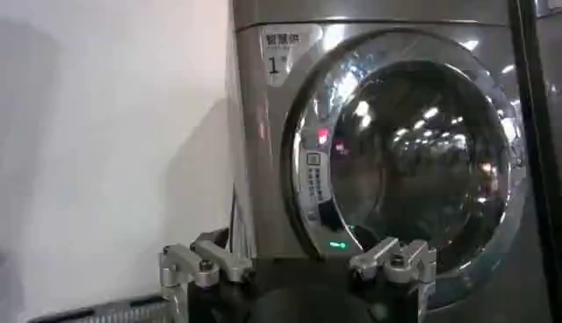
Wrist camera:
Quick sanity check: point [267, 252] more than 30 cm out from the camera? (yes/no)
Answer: Yes
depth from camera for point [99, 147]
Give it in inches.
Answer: 40.2 in
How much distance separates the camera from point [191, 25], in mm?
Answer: 1215 mm
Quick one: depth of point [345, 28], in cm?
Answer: 56.8 cm
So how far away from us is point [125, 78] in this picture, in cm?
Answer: 109.1 cm
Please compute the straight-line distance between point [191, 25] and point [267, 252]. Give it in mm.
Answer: 1076 mm
